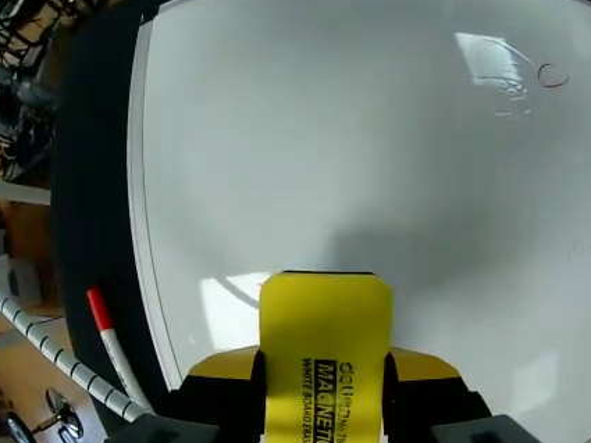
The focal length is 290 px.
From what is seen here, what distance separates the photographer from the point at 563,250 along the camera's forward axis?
161 millimetres

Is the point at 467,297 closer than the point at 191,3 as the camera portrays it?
Yes

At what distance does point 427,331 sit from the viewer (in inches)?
6.90

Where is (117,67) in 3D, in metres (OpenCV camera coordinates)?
(-0.186, -0.155, 0.228)

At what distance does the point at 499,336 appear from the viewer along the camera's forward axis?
166 millimetres

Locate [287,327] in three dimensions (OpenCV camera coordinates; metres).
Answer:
(-0.003, 0.036, 0.096)

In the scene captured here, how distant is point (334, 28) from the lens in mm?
196

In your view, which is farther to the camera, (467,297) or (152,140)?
(152,140)

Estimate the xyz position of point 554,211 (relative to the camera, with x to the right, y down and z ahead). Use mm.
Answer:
(202, -9, 164)

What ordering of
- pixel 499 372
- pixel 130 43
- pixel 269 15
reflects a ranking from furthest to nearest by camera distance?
1. pixel 130 43
2. pixel 269 15
3. pixel 499 372

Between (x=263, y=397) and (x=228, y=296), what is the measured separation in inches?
4.42

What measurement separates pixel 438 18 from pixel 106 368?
0.442 meters

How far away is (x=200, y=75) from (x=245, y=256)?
0.488 feet

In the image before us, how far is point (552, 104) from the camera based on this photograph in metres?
0.166

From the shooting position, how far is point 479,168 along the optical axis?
0.176 meters

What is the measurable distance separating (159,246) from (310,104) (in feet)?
0.498

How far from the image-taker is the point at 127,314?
0.696 feet

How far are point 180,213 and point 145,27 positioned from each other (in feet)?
0.686

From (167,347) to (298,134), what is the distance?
0.190 m

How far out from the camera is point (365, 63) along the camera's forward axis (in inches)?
7.53

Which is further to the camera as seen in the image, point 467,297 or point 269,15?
point 269,15

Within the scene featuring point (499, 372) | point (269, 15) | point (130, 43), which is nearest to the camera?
point (499, 372)

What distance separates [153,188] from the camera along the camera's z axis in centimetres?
20.9
